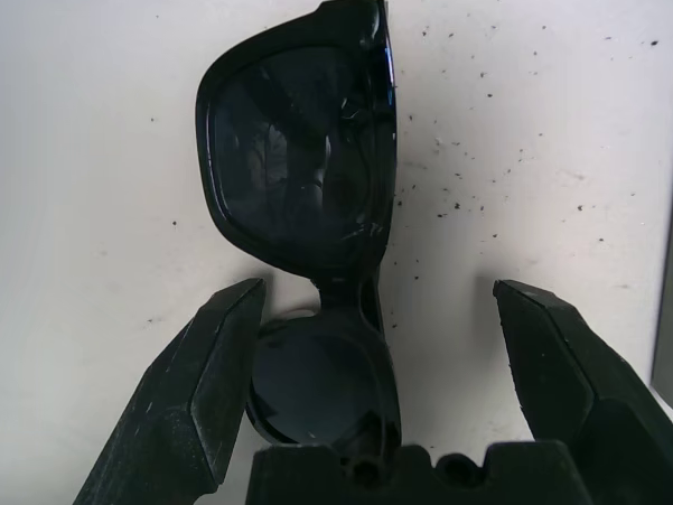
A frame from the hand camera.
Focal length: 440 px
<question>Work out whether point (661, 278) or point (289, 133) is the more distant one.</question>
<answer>The more distant is point (661, 278).</answer>
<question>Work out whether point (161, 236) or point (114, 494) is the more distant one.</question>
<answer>The more distant is point (161, 236).</answer>
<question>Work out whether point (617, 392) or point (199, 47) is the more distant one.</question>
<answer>The more distant is point (199, 47).</answer>
